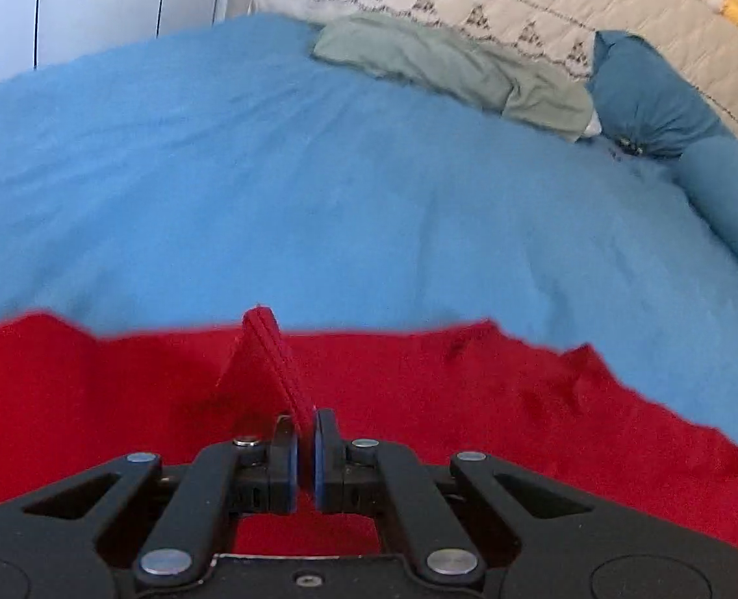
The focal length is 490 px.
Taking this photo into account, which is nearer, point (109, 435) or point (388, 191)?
point (109, 435)

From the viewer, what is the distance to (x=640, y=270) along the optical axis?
47.8 cm

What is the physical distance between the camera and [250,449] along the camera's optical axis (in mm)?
100

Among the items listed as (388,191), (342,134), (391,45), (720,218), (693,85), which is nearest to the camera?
(388,191)

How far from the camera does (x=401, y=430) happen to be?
0.218m

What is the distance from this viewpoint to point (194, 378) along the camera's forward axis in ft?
0.689

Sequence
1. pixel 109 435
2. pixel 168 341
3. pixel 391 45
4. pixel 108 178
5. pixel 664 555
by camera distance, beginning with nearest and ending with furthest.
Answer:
1. pixel 664 555
2. pixel 109 435
3. pixel 168 341
4. pixel 108 178
5. pixel 391 45

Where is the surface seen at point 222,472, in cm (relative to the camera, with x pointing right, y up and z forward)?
(-2.8, -3.4, 8.5)

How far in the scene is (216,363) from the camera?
0.723 ft

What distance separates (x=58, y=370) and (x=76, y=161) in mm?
235

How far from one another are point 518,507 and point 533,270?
0.345 meters

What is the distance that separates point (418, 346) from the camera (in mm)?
270

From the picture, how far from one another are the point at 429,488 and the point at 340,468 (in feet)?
0.078

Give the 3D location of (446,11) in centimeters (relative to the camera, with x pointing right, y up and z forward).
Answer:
(23.6, 79.4, 114.8)

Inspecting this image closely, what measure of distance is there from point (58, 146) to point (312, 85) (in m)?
0.439

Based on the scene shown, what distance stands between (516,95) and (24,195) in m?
0.912

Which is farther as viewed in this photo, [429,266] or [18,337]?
[429,266]

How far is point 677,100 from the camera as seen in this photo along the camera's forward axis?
101.7 cm

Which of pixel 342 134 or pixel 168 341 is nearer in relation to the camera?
pixel 168 341

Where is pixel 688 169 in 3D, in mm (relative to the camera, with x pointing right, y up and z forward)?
(724, 290, 874)

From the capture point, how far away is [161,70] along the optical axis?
1.898ft

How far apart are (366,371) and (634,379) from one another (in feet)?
0.682

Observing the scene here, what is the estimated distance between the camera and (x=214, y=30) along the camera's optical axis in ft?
2.866
